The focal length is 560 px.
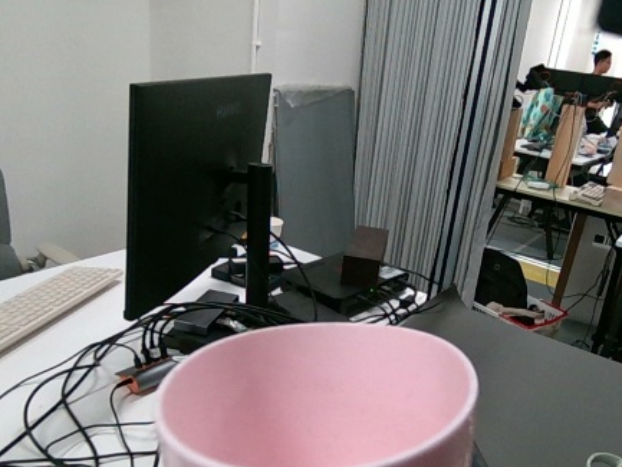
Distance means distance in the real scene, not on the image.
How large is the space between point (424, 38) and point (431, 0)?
14.7cm

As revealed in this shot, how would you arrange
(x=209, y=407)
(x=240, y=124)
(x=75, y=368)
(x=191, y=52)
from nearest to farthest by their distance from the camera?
1. (x=209, y=407)
2. (x=75, y=368)
3. (x=240, y=124)
4. (x=191, y=52)

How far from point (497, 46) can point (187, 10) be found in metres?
1.693

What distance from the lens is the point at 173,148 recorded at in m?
0.802

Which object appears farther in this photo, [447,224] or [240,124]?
[447,224]

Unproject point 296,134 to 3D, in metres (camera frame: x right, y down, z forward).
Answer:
(-0.053, -0.407, 2.370)

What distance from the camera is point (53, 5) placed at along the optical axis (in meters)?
2.272

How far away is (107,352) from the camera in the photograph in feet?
3.195

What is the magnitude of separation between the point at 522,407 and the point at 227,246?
603 mm

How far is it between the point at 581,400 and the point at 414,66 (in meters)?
1.835

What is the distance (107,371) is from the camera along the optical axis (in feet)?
3.026

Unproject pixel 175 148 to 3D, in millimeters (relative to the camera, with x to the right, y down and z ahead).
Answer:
(-185, -116, 806)

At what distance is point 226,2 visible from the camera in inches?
90.80

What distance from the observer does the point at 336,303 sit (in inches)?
44.31

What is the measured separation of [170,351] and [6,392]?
23.9 cm

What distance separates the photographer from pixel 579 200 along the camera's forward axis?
245.6cm

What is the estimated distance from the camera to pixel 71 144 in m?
2.441

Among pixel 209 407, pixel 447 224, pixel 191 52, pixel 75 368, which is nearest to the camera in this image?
pixel 209 407

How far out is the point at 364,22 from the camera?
8.560 feet

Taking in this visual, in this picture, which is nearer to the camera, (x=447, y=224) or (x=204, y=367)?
(x=204, y=367)

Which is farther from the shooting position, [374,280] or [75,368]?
[374,280]

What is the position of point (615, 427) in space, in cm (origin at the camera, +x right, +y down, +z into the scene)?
(50.5, 32.2, 85.3)

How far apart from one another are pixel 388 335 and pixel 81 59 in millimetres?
2545
